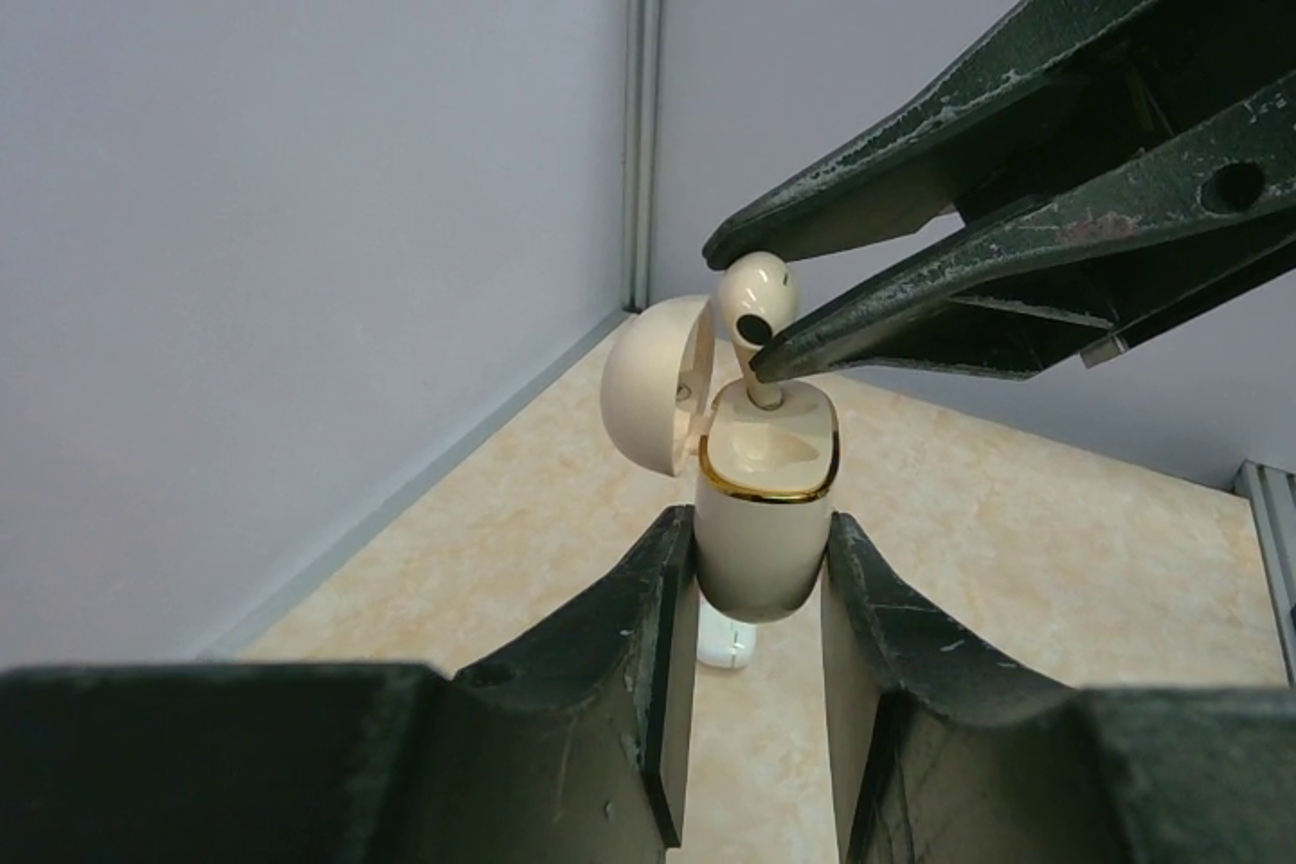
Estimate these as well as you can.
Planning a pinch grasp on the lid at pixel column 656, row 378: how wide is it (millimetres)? Roughly 18 mm.
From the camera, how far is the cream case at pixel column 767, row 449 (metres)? 0.124 m.
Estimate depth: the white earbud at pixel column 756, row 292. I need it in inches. Roughly 5.2 in from the viewpoint.
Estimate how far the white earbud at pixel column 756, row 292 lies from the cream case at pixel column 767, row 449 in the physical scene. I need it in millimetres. Just about 28 mm.
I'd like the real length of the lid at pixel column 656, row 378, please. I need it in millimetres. I'd say 27 mm.
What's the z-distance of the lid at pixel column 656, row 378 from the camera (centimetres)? That's 11.5 cm.
